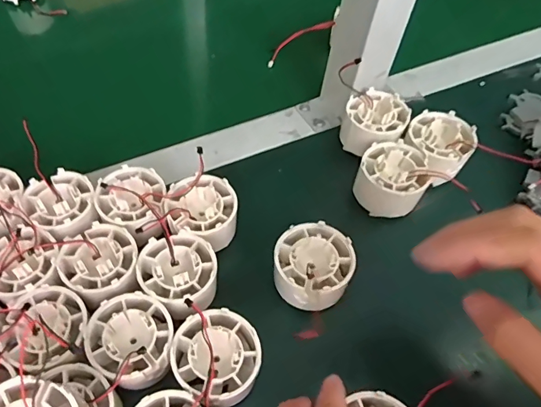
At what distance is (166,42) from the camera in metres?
0.763

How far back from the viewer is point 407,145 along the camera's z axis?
352mm

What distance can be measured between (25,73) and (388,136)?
61.0 cm

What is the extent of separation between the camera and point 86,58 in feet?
2.352

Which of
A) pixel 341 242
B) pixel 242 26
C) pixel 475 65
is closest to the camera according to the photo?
pixel 341 242

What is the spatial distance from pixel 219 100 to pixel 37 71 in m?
0.330

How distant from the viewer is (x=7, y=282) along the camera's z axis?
10.03 inches

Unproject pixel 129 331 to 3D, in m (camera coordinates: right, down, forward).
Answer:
(-0.089, 0.081, 0.253)

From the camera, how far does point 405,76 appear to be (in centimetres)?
46.7

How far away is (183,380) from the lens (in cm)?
22.6

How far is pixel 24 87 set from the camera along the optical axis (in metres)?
0.679

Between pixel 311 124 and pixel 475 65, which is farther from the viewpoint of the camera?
pixel 475 65

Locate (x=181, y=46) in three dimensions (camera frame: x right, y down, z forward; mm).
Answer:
(-164, -283, 775)

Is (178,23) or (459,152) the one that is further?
(178,23)

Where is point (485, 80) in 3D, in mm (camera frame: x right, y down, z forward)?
(217, -124, 471)

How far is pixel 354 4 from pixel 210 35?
505 millimetres

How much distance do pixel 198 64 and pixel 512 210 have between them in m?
0.690

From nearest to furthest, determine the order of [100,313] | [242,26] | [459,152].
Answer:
1. [100,313]
2. [459,152]
3. [242,26]

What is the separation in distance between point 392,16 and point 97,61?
1.813ft

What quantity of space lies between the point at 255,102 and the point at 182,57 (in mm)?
181

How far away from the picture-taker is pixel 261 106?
904 millimetres

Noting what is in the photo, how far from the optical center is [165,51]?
77.1cm

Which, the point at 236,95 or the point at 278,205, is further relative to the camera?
the point at 236,95
